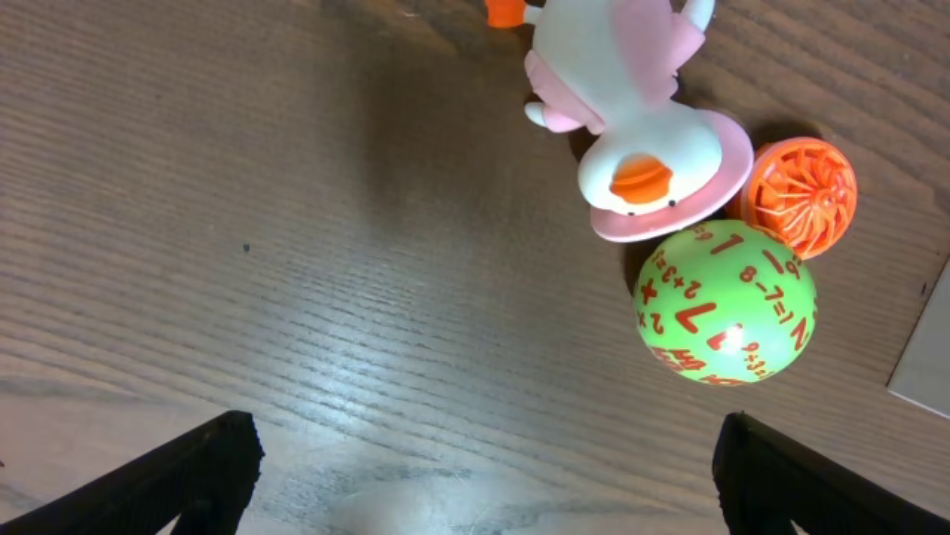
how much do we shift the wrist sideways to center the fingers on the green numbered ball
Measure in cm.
right 8.5 centimeters
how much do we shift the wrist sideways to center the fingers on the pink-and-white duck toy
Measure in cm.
right 6.7 centimeters
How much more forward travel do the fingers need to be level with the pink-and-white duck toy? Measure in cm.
9.5 centimeters
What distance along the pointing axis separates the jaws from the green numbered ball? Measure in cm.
7.5 centimeters
